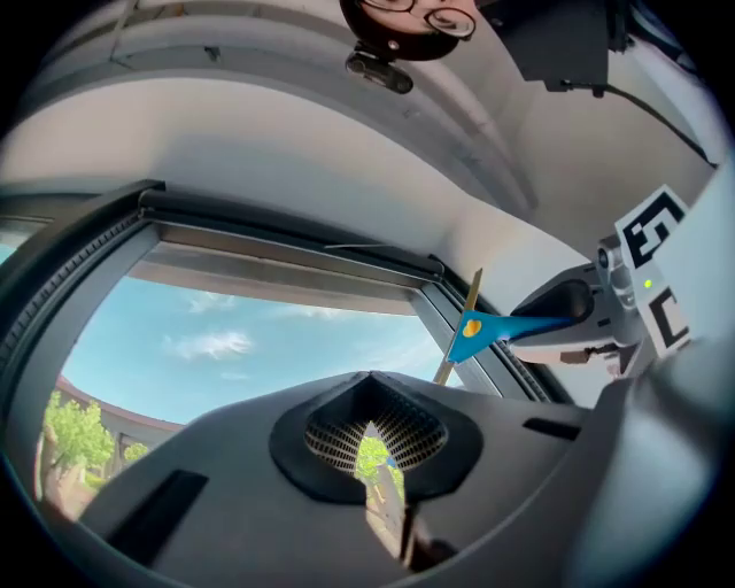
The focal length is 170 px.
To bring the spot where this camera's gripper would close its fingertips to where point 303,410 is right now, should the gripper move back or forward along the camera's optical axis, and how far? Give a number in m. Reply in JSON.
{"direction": "back", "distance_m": 0.047}

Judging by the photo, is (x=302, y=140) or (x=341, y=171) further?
(x=341, y=171)

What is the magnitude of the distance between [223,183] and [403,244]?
583 millimetres

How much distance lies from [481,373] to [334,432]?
1.594 feet

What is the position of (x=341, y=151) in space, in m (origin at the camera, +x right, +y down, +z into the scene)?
(-0.064, -0.341, 0.358)

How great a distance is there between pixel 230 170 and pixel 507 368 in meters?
0.80

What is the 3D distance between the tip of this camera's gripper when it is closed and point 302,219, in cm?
35.7

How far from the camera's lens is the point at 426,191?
52.6cm

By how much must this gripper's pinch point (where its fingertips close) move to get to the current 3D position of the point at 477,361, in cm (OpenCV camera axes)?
(29.1, 14.4, 29.8)

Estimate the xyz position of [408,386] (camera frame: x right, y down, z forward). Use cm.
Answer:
(2.1, 5.1, 8.2)

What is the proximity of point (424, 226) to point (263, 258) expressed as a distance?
21.72 inches

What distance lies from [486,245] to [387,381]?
0.52 metres

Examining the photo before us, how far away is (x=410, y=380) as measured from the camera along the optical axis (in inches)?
3.49

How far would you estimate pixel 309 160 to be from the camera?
13.55 inches

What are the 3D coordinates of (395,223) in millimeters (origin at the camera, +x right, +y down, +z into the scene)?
(95, -223, 562)

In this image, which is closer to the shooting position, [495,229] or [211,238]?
[211,238]

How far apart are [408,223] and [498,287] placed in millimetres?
359

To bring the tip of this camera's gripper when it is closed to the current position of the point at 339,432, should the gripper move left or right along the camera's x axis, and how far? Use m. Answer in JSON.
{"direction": "left", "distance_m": 0.023}

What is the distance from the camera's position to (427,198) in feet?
1.79

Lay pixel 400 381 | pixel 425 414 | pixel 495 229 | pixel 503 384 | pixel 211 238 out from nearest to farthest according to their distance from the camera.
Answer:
pixel 425 414 → pixel 400 381 → pixel 211 238 → pixel 503 384 → pixel 495 229

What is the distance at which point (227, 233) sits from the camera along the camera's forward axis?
0.26m

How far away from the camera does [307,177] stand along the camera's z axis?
1.209 ft

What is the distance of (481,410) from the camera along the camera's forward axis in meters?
0.06

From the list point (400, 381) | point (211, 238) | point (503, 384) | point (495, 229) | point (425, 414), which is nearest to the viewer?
point (425, 414)

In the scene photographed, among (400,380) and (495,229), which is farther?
(495,229)

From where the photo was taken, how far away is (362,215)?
49.6 cm

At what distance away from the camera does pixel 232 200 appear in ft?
1.06
